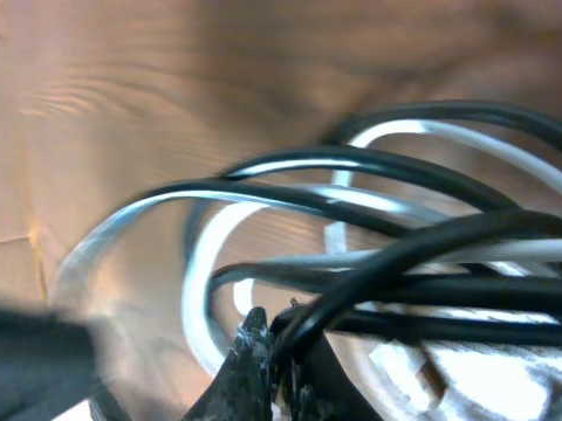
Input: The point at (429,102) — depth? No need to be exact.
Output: Roughly 12 centimetres from the viewpoint.
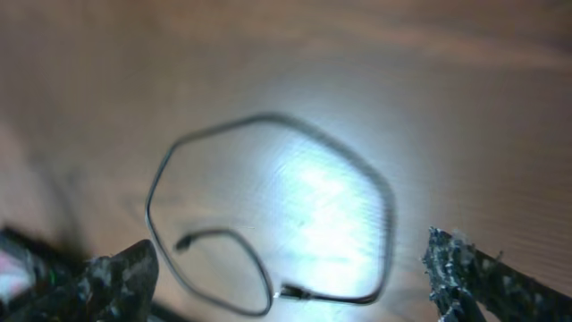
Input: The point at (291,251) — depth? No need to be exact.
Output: Roughly 30 centimetres from the viewpoint.
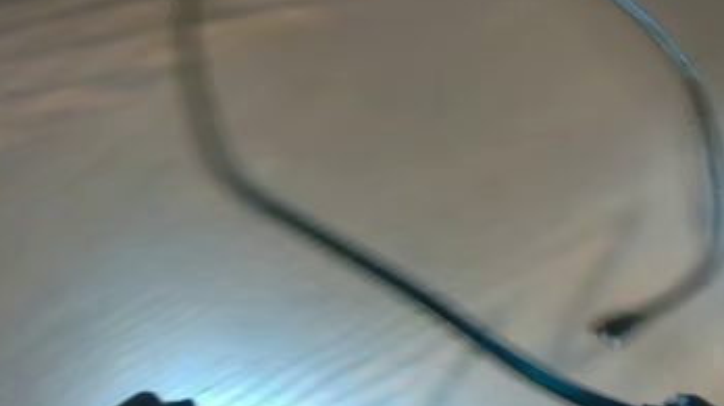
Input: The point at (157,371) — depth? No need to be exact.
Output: Roughly 30 centimetres from the viewpoint.
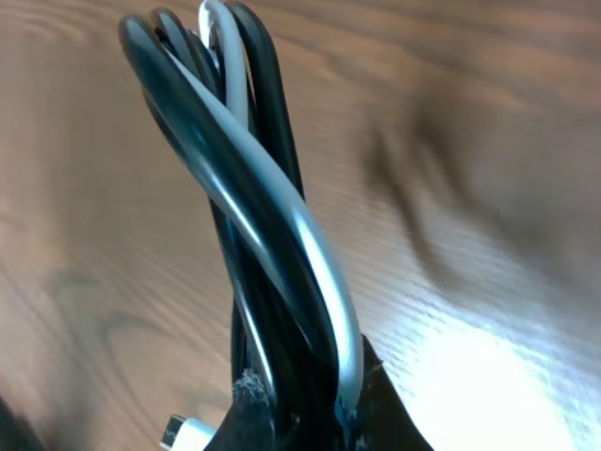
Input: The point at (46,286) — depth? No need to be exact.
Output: Roughly 46 centimetres from the viewpoint.
